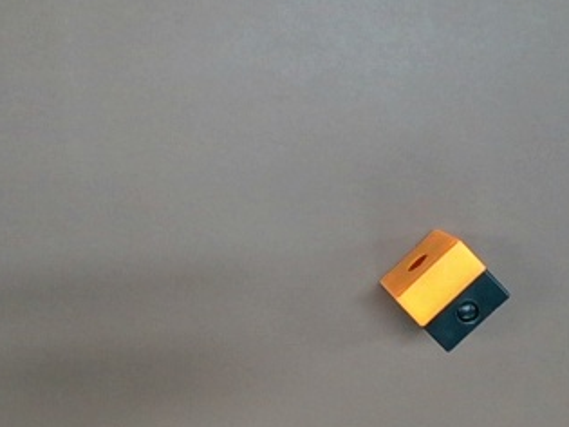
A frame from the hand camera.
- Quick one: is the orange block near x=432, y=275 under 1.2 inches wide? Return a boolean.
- false
